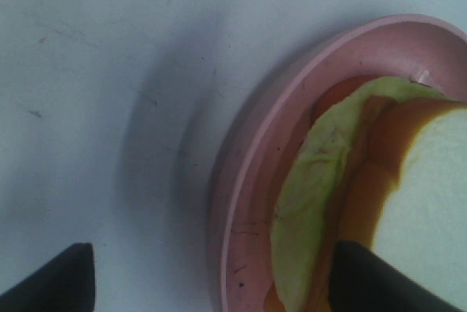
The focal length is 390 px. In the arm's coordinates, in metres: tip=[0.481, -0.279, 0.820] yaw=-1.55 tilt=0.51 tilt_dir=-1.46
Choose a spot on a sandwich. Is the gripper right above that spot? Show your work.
Sandwich: pixel (404, 207)
Where the gripper would land: (141, 202)
Gap right in the picture ≈ 0.099 m
Gap up in the picture ≈ -0.002 m
Picture right, in the arm's axes = (cos(yaw), sin(yaw)) = (cos(-1.55), sin(-1.55)) = (0.021, -1.000)
Picture up, in the arm's axes = (-sin(yaw), cos(yaw)) = (1.000, 0.021)
Move = gap right × picture right + gap up × picture up = 0.099 × (0.021, -1.000) + (-0.002) × (1.000, 0.021) = (0.000, -0.099) m
Target = tip + move = (0.481, -0.279) + (0.000, -0.099) = (0.481, -0.378) m
Length of the move = √(0.000² + (-0.099)²) = 0.099 m
Lined up (within 0.02 m)? 0.099 ≥ 0.02, so no
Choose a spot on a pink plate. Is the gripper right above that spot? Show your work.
Pink plate: pixel (237, 231)
Where the gripper would land: (141, 202)
Gap right in the picture ≈ 0.046 m
Gap up in the picture ≈ -0.022 m
Picture right, in the arm's axes = (cos(yaw), sin(yaw)) = (cos(-1.55), sin(-1.55)) = (0.021, -1.000)
Picture up, in the arm's axes = (-sin(yaw), cos(yaw)) = (1.000, 0.021)
Move = gap right × picture right + gap up × picture up = 0.046 × (0.021, -1.000) + (-0.022) × (1.000, 0.021) = (-0.021, -0.046) m
Target = tip + move = (0.481, -0.279) + (-0.021, -0.046) = (0.460, -0.325) m
Length of the move = √((-0.021)² + (-0.046)²) = 0.051 m
Lined up (within 0.02 m)? 0.051 ≥ 0.02, so no
